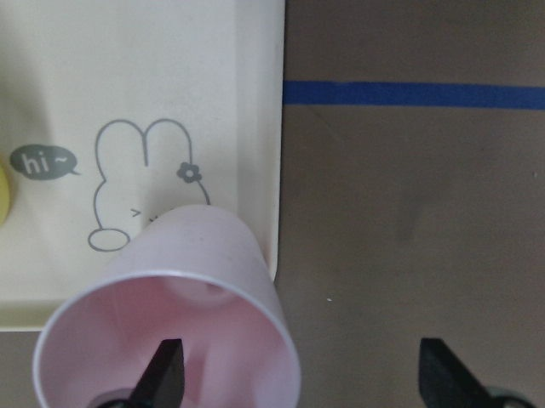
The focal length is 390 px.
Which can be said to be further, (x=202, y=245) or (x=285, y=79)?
(x=285, y=79)

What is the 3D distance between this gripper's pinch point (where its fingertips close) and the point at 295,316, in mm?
52

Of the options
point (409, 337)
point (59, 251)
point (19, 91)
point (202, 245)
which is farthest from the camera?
point (409, 337)

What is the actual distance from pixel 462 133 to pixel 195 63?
4.90 inches

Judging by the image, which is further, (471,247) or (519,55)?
(471,247)

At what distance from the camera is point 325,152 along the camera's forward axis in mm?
182

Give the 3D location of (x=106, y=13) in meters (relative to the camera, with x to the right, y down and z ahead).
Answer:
(-0.066, -0.076, 0.155)

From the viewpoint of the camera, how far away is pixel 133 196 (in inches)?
7.14

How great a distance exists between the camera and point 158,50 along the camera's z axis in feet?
0.53

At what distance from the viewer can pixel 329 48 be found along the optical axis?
0.548ft

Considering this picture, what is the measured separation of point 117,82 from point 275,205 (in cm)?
8.5

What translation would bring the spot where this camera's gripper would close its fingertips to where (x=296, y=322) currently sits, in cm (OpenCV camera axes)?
(0.0, 0.6, 5.4)

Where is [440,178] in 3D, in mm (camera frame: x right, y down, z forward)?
(80, -13, 191)

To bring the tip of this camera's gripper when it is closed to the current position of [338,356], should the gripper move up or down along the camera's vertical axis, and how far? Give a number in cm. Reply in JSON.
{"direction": "down", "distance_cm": 2.8}

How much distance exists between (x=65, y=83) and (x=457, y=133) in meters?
0.17

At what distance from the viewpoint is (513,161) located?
7.49 inches

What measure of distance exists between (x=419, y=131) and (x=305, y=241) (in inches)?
2.95

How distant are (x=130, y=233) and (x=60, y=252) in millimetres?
35

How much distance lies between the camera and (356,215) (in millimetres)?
194

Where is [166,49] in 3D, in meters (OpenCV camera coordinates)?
(-0.044, -0.064, 0.161)

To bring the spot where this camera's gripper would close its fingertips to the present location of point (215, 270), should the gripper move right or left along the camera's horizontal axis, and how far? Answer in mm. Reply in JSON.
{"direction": "left", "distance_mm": 30}

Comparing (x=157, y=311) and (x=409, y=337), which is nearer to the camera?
(x=157, y=311)

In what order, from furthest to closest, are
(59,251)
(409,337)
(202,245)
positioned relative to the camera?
(409,337), (59,251), (202,245)

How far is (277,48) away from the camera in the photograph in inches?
6.38

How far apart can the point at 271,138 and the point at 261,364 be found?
0.305 feet

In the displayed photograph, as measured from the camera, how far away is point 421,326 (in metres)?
0.22

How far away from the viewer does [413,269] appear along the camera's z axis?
0.21 metres
